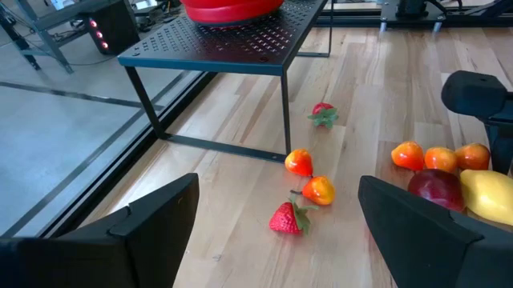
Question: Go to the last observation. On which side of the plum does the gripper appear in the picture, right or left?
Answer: Left.

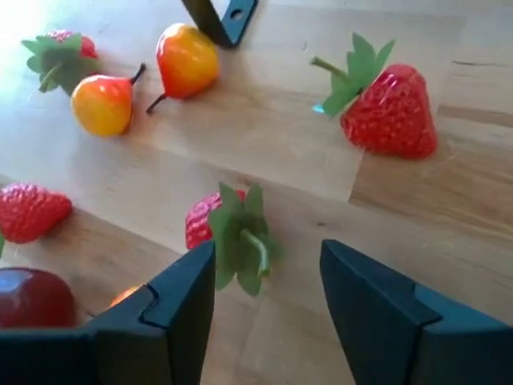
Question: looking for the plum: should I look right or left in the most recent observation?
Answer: Left.

